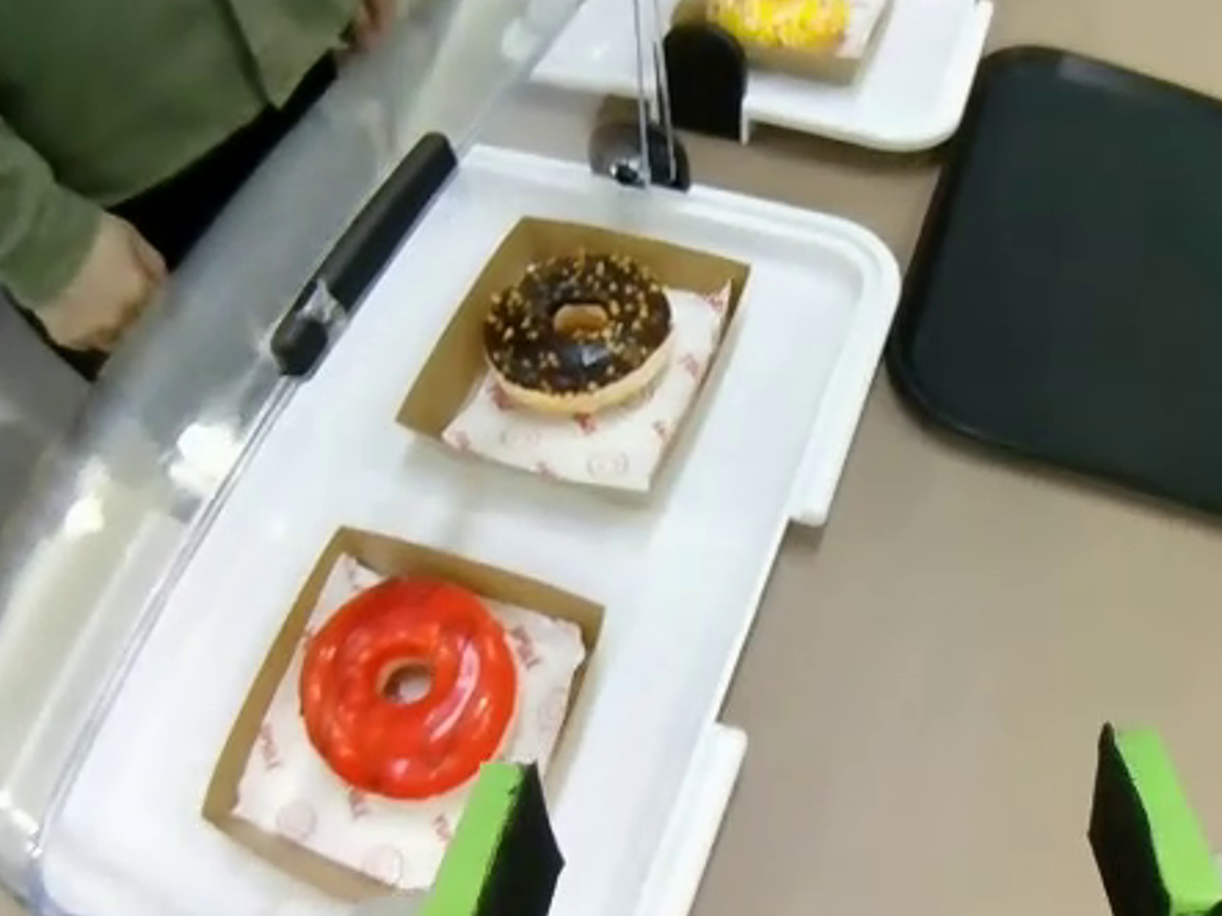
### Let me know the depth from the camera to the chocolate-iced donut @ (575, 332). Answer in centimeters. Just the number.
47.9

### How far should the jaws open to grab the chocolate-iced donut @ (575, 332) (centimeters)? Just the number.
9.2

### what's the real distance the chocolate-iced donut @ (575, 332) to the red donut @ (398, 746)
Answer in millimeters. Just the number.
217

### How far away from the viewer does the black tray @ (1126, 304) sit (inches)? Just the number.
20.8

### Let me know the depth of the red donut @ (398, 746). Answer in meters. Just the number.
0.357

